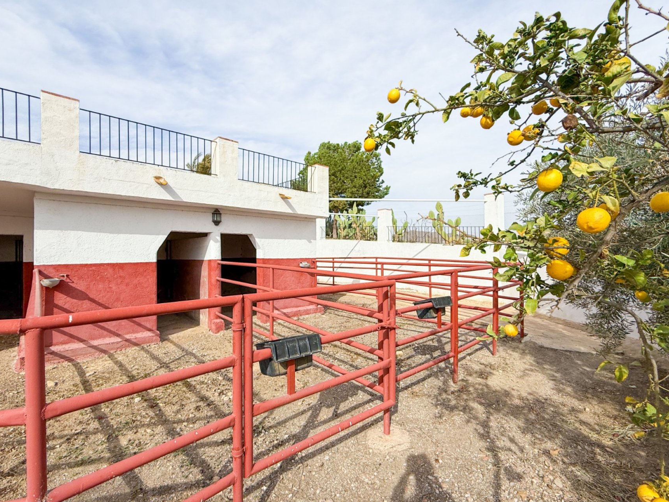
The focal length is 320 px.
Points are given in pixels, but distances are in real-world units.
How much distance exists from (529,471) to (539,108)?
7.68ft

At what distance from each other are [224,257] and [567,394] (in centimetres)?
864

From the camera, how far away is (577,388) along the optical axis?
3.49 meters

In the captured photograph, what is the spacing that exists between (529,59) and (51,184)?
5364mm

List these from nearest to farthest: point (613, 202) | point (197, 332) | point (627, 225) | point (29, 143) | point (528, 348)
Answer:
point (613, 202), point (627, 225), point (29, 143), point (528, 348), point (197, 332)

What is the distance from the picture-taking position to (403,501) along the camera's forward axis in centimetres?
195

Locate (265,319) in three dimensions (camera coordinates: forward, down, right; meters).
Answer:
(6.41, 1.36, -1.38)

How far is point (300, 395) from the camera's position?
1.90 meters

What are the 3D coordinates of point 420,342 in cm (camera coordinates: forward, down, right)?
(495, 142, 133)

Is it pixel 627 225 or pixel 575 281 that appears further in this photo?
pixel 627 225

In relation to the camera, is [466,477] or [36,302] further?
[36,302]

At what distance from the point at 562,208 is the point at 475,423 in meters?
2.28

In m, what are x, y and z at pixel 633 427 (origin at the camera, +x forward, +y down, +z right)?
(2.66, 1.48, 2.50)

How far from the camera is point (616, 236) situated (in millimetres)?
2008

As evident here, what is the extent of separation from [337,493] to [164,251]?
7.98m

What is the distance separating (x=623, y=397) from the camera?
322 cm

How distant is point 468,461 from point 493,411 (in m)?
0.83

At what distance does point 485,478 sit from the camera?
214cm

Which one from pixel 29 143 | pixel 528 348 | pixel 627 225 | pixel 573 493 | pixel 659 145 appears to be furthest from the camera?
pixel 528 348

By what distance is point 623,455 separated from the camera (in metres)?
2.36

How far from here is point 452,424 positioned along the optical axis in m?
2.75

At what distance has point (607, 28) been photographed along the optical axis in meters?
1.17

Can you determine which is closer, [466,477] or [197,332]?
[466,477]
